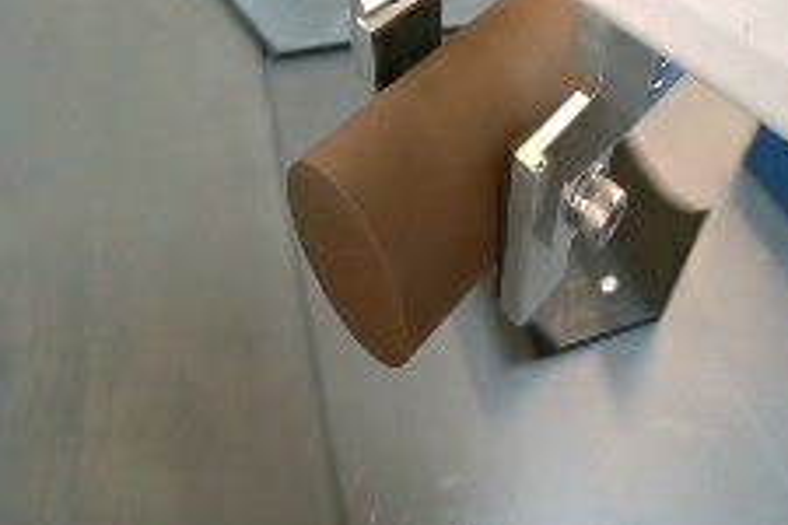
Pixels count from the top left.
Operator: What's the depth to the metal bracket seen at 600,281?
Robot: 36.0cm
